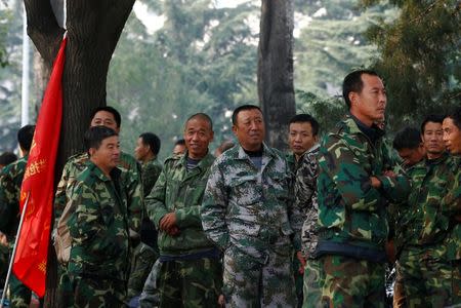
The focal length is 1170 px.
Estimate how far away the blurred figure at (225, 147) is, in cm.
1621.1
